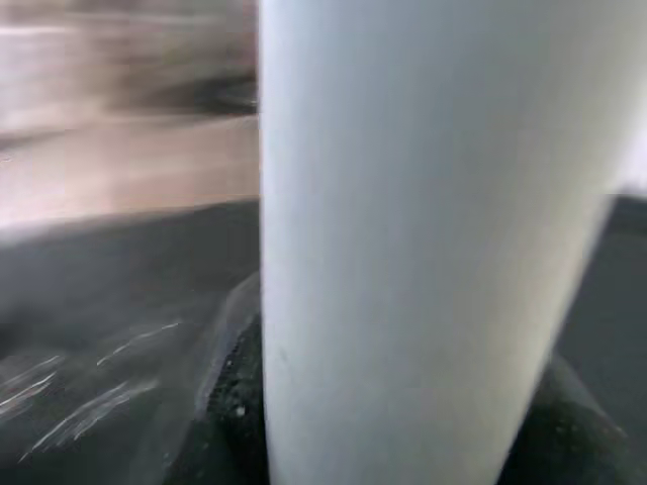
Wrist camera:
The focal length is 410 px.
- Estimate the distance that separates the leg at (x=416, y=232) and point (x=537, y=65). Measure in millimetres.
- 23 millimeters
- Along the viewing direction, how far away is the leg at (x=416, y=232), in millimetres?
- 52 millimeters
- What's the length of the vector from point (x=589, y=108) to point (x=224, y=380), in millimetres?
- 57 millimeters
- Is the gap between the camera and point (x=224, y=380) smaller than 90 millimeters? True or false?
- true
- In this picture, how far from the camera is point (x=472, y=98), in millimetres?
- 46 millimeters
- From where this photo was taken, how far away is point (x=380, y=272), in millimetres?
- 54 millimeters
- I'd like the distance from the camera to point (x=275, y=462). Measure in millimetres.
- 61 millimeters
- Please report the distance between the lens and point (x=589, y=108). Measure in millimetres.
- 44 millimeters
